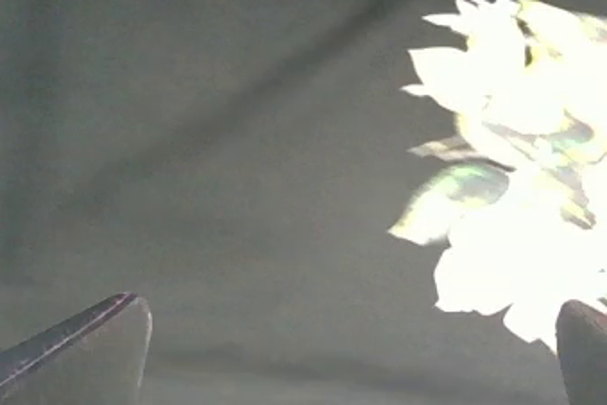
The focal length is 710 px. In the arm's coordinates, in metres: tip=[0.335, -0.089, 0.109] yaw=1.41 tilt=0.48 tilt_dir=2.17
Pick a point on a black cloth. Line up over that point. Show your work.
Black cloth: at (106, 25)
Going straight down, the gripper lands at: (250, 144)
Error right in the image ≈ -0.036 m
Error up in the image ≈ 0.041 m
Image right, in the arm's axes = (cos(yaw), sin(yaw)) = (cos(1.41), sin(1.41)) = (0.160, 0.987)
Image up, in the arm's axes = (-sin(yaw), cos(yaw)) = (-0.987, 0.160)
Move = error right × image right + error up × image up = -0.036 × (0.160, 0.987) + 0.041 × (-0.987, 0.160) = (-0.046, -0.029) m
Goal = tip + move = (0.335, -0.089) + (-0.046, -0.029) = (0.289, -0.118) m
Length of the move = √((-0.046)² + (-0.029)²) = 0.054 m
Lined up already (within 0.02 m)? 0.054 ≥ 0.02, so no
